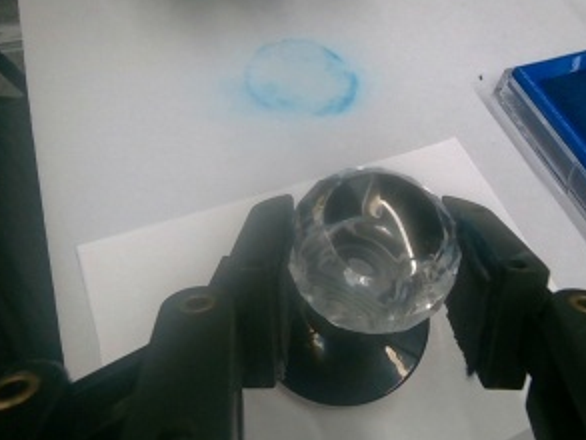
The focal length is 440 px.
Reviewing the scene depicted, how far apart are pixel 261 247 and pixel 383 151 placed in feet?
0.335

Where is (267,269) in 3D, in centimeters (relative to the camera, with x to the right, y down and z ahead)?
(-0.4, 0.9, 7.8)

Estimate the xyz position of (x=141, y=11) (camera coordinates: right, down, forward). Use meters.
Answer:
(-0.069, -0.096, 0.205)

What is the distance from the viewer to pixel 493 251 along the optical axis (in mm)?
78

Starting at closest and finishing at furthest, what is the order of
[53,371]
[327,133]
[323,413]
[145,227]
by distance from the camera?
[53,371] → [323,413] → [145,227] → [327,133]

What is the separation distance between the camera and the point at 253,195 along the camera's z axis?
16.1 centimetres

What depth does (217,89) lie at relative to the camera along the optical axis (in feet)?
0.604

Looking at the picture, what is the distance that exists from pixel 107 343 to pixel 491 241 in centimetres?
11.3

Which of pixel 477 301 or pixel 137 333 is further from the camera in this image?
pixel 137 333

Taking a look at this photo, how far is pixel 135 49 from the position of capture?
0.634ft

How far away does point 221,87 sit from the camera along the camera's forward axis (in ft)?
0.606

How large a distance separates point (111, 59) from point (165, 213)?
0.263ft

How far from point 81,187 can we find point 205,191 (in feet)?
0.141

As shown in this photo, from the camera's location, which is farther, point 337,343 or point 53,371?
point 337,343

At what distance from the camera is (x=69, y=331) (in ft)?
0.447

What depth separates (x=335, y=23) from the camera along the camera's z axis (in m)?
0.207

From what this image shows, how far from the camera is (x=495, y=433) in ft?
0.407

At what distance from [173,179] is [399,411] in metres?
0.110

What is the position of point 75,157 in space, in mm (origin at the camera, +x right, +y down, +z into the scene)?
(-79, -23, 166)

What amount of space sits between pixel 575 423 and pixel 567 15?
23.8 cm

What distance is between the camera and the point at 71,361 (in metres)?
0.132

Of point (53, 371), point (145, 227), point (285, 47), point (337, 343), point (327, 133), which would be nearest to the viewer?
point (53, 371)

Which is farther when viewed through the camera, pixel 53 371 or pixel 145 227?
pixel 145 227
